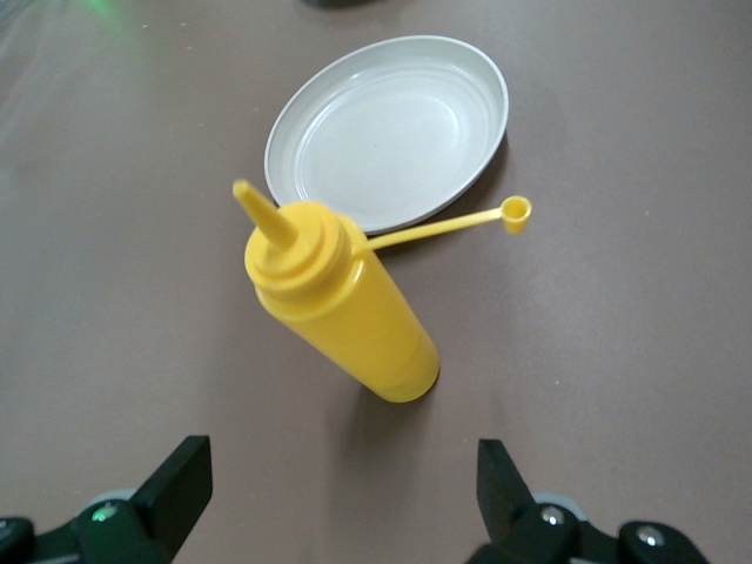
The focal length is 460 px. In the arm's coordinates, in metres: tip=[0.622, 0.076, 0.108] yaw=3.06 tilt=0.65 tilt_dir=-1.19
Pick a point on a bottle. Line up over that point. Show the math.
Bottle: at (340, 299)
Spot straight below the gripper: (419, 468)
Offset right in the picture ~ 0.007 m (measured in the arm's xy plane; from this camera angle, the point appears left of the landing spot)
Offset up in the picture ~ 0.047 m
Picture right, in the arm's axes = (cos(yaw), sin(yaw)) = (cos(3.06), sin(3.06)) = (-0.997, 0.082)
Picture up, in the arm's axes = (-sin(yaw), cos(yaw)) = (-0.082, -0.997)
Move = offset right * picture right + offset up * picture up = 0.007 * (-0.997, 0.082) + 0.047 * (-0.082, -0.997) = (-0.011, -0.046) m
Goal = tip + move = (0.622, 0.076) + (-0.011, -0.046) = (0.611, 0.030) m
Length of the move = sqrt((-0.011)**2 + (-0.046)**2) = 0.047 m
Lined up already (within 0.02 m)? 0.047 >= 0.02, so no
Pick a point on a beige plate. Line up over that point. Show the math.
Beige plate: at (388, 127)
Spot straight below the gripper: (419, 468)
Offset right in the picture ~ -0.012 m
Offset up in the picture ~ 0.260 m
Picture right, in the arm's axes = (cos(yaw), sin(yaw)) = (cos(3.06), sin(3.06)) = (-0.997, 0.082)
Picture up, in the arm's axes = (-sin(yaw), cos(yaw)) = (-0.082, -0.997)
Move = offset right * picture right + offset up * picture up = -0.012 * (-0.997, 0.082) + 0.260 * (-0.082, -0.997) = (-0.009, -0.260) m
Goal = tip + move = (0.622, 0.076) + (-0.009, -0.260) = (0.613, -0.184) m
Length of the move = sqrt((-0.009)**2 + (-0.260)**2) = 0.260 m
Lined up already (within 0.02 m)? 0.260 >= 0.02, so no
